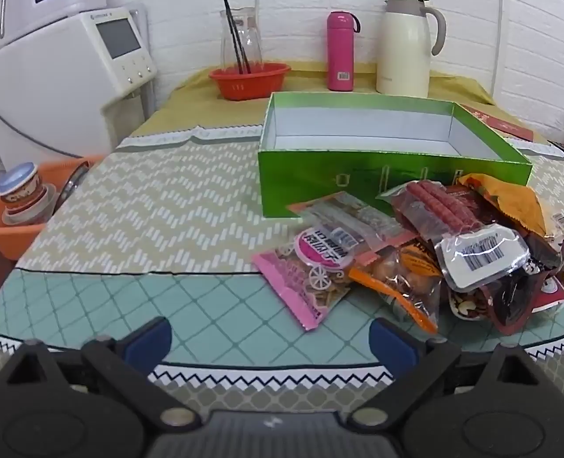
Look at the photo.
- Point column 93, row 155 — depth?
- 663 millimeters
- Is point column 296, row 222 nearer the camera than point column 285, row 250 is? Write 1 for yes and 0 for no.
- 0
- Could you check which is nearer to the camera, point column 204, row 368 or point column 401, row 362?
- point column 401, row 362
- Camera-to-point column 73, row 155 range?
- 659 millimeters
